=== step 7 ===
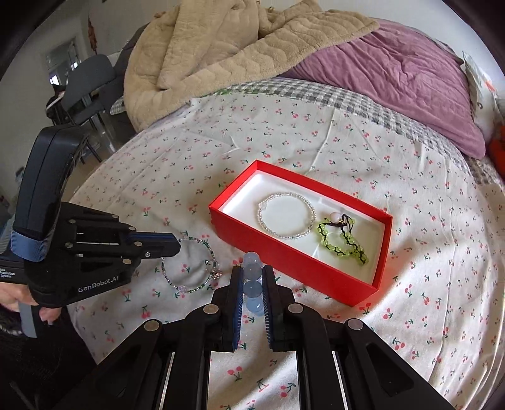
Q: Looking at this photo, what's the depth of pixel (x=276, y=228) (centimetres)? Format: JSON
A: {"estimate_cm": 20.0}
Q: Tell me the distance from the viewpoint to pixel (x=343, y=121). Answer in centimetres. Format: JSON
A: {"estimate_cm": 33.2}
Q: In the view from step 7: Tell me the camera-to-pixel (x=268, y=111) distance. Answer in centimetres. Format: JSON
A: {"estimate_cm": 38.8}
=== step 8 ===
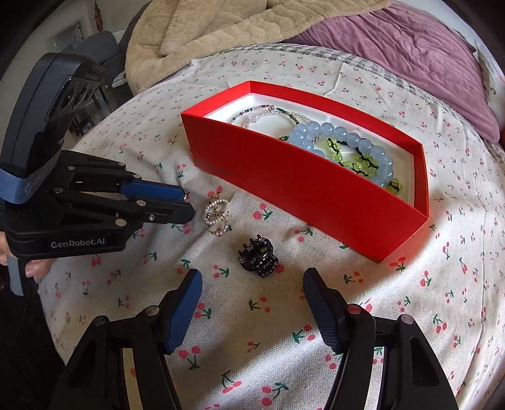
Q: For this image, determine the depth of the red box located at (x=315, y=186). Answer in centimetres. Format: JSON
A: {"estimate_cm": 10.6}
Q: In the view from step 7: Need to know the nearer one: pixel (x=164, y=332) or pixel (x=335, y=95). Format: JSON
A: {"estimate": "pixel (x=164, y=332)"}
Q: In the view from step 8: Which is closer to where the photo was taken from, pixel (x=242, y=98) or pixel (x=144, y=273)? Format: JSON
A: {"estimate": "pixel (x=144, y=273)"}
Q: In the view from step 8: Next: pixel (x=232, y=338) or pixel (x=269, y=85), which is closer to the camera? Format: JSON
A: {"estimate": "pixel (x=232, y=338)"}
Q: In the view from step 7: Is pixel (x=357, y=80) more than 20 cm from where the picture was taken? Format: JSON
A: {"estimate": true}
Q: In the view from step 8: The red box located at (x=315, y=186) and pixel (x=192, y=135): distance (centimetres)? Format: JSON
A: {"estimate_cm": 10.4}
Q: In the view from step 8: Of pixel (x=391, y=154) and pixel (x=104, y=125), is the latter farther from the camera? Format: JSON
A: {"estimate": true}
